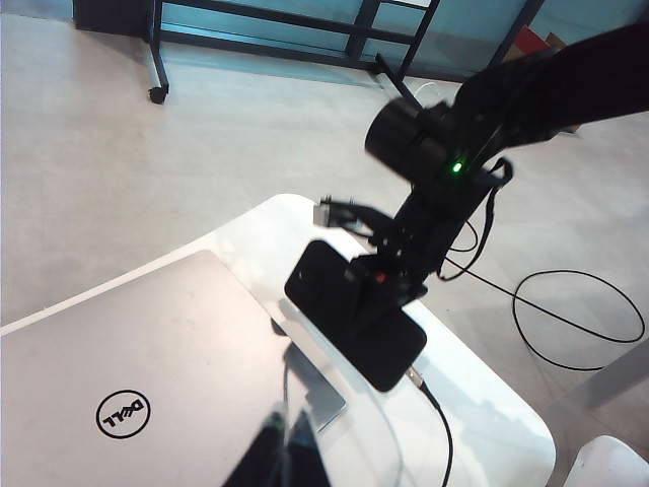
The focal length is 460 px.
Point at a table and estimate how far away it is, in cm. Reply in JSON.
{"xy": [488, 406], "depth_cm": 51.9}
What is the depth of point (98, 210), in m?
1.387
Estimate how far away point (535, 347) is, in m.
1.572
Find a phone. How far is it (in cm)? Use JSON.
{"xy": [390, 350], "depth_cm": 45.4}
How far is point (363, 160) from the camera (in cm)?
203.7
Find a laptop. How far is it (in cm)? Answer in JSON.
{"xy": [152, 356], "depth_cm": 41.2}
